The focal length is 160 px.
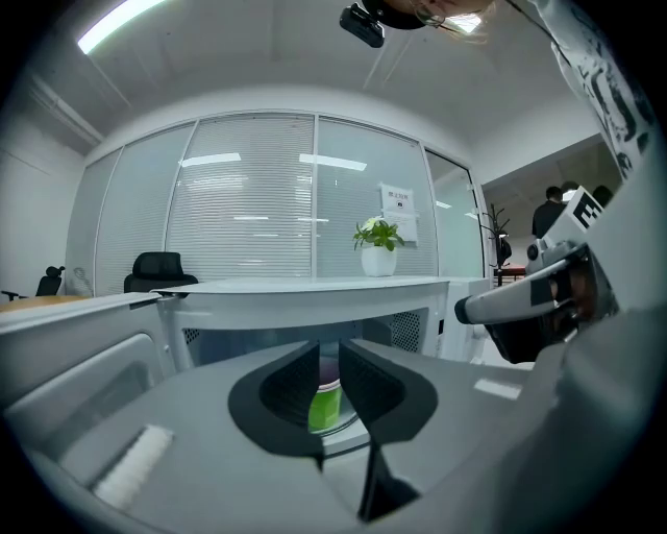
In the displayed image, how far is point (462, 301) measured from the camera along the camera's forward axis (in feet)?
0.358

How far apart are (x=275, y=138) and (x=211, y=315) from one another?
142.0cm

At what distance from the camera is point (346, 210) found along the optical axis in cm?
110.4

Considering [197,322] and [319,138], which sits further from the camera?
[319,138]

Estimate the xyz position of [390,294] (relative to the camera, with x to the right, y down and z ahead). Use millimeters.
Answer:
(66, 34, 167)

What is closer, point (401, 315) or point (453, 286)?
point (453, 286)

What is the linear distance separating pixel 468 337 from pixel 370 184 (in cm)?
125.1

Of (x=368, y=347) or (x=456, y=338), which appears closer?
(x=368, y=347)

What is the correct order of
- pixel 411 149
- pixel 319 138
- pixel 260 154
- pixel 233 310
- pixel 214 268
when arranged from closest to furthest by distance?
pixel 233 310, pixel 214 268, pixel 260 154, pixel 319 138, pixel 411 149

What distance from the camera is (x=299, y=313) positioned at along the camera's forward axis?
13.8cm

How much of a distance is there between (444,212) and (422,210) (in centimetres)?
43.1

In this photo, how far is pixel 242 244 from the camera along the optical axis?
929 millimetres

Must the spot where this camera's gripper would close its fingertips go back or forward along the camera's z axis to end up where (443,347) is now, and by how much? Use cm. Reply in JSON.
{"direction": "forward", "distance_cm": 8.3}

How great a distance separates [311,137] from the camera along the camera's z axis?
1.077 meters

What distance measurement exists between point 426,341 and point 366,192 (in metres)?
1.184

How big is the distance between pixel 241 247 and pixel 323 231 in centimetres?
55.2

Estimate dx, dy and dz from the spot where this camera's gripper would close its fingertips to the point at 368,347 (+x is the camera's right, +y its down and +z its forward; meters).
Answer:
(0.015, -0.002, -0.021)

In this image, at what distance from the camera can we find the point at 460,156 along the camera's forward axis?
1524 mm

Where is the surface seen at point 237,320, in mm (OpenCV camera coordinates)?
(-82, 49, 121)

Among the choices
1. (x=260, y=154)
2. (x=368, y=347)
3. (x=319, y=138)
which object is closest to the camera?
(x=368, y=347)

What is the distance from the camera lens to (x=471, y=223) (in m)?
1.570

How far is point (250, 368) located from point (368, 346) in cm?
6.9

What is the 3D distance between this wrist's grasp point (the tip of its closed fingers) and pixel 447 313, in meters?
0.186

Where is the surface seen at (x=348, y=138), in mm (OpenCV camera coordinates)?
(154, -1103, 1155)

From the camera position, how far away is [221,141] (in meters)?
0.912

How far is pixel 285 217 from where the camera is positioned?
1000 mm

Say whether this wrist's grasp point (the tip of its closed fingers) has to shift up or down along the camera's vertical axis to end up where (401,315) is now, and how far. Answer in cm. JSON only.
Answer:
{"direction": "down", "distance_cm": 3.1}
